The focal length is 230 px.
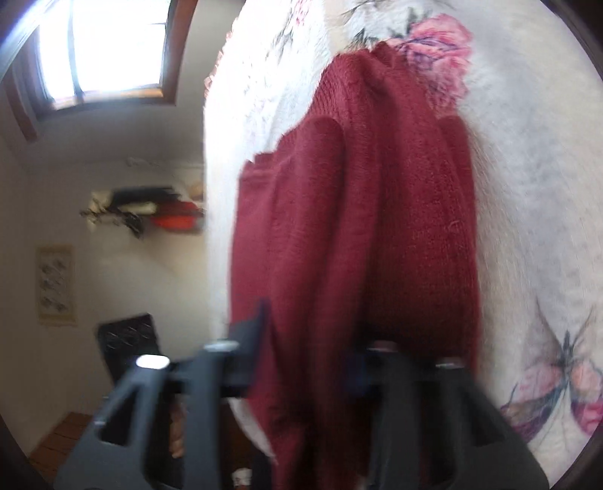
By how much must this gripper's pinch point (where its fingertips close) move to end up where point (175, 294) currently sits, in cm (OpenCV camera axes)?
(-137.8, 48.5, 207.5)

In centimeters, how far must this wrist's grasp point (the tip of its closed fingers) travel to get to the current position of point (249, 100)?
46.0

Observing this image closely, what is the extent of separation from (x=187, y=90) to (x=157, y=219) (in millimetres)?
1322

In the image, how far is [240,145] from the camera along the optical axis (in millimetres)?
455

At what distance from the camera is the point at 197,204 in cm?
230.3

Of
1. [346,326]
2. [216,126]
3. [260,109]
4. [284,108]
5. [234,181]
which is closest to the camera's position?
[346,326]

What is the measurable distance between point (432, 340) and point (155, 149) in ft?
9.404

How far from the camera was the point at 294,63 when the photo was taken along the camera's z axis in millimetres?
219

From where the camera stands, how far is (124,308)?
186.0cm

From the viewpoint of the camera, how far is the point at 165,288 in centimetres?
215.2

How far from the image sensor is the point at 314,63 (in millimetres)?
175

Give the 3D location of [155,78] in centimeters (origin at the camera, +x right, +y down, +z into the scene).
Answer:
(-123.4, -141.3, 124.3)

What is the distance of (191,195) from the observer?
7.602 feet

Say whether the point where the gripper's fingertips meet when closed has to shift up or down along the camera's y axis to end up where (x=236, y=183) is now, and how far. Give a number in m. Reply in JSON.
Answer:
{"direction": "up", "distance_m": 0.174}

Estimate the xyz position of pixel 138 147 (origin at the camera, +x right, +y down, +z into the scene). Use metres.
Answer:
(-1.835, -1.113, 1.929)

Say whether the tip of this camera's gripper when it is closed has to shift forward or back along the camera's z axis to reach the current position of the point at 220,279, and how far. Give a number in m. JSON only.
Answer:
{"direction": "forward", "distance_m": 0.473}

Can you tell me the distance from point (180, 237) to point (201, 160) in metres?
0.977

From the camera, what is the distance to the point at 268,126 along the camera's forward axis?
0.983 ft

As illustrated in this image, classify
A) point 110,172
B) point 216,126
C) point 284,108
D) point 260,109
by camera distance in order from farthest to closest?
point 110,172 → point 216,126 → point 260,109 → point 284,108

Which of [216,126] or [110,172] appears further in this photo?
[110,172]

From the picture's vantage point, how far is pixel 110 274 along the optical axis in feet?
5.993

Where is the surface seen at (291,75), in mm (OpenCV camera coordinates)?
(-13, -212, 227)

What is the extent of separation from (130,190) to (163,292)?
112.8 cm

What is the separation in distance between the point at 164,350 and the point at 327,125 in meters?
2.734

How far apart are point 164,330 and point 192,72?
2507 mm

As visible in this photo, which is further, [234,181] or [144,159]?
[144,159]

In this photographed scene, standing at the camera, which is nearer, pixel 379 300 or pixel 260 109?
pixel 379 300
